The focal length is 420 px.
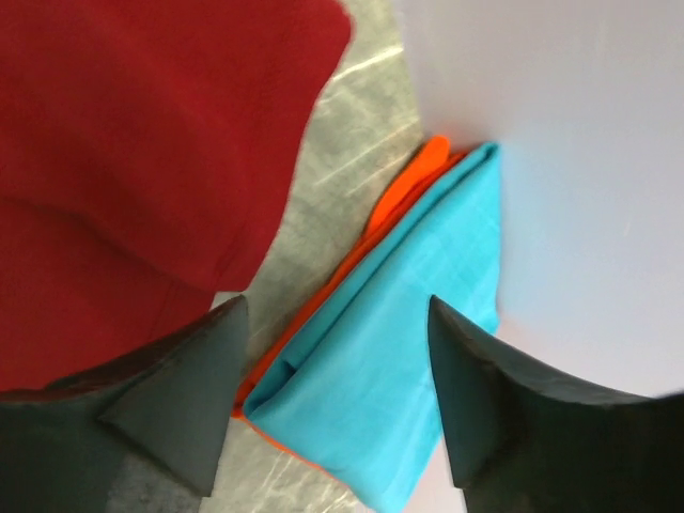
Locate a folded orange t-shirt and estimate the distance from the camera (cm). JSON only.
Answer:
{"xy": [412, 175], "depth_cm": 25.5}

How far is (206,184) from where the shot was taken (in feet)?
0.536

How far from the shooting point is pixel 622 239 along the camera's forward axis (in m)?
0.249

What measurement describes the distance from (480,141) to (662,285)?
0.475ft

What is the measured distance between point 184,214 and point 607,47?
0.607ft

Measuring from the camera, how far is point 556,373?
0.082 m

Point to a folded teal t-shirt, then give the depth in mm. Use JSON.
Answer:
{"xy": [406, 353], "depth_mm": 256}

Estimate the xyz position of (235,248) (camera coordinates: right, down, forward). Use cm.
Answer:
(-5.0, -0.3, 18.4)

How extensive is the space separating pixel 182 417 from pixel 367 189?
17.5 centimetres

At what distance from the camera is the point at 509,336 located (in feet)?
1.427

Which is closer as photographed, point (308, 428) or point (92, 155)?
point (92, 155)

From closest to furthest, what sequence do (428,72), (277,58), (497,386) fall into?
(497,386)
(277,58)
(428,72)

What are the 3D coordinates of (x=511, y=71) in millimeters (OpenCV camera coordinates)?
(80, -91, 206)

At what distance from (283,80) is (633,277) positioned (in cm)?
24.5

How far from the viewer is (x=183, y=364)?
93 millimetres

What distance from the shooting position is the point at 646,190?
8.41 inches

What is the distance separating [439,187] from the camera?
0.794 ft

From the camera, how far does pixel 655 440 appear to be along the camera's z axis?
0.135 ft

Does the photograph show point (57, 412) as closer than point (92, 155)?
Yes
